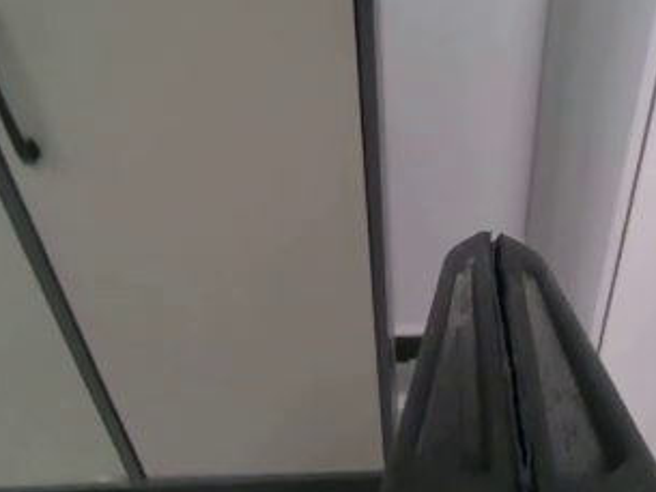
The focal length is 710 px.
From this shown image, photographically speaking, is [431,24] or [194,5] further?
[431,24]

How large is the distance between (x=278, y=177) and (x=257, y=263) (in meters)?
0.067

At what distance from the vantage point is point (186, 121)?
0.423 m

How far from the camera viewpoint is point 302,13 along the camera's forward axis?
1.266ft

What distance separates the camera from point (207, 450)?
59.6 cm

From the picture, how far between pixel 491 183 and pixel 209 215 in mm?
356

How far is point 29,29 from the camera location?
409 millimetres

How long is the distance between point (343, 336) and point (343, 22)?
221mm

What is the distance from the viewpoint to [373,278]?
47.6 cm

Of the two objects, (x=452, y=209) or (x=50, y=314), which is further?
(x=452, y=209)

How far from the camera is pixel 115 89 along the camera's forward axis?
422mm

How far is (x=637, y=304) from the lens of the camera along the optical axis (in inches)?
18.78

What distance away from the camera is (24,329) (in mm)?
540

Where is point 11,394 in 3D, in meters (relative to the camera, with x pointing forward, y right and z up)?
(0.582, -0.243, -0.117)

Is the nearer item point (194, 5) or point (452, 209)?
point (194, 5)

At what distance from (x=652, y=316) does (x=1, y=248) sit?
0.453 meters

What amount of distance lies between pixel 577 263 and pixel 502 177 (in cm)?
20.0

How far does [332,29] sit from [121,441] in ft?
1.261

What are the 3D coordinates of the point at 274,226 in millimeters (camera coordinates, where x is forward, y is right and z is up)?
(455, -32, 11)

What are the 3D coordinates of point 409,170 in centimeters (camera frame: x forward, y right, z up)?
(70.4, 8.4, 7.4)

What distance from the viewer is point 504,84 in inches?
25.36
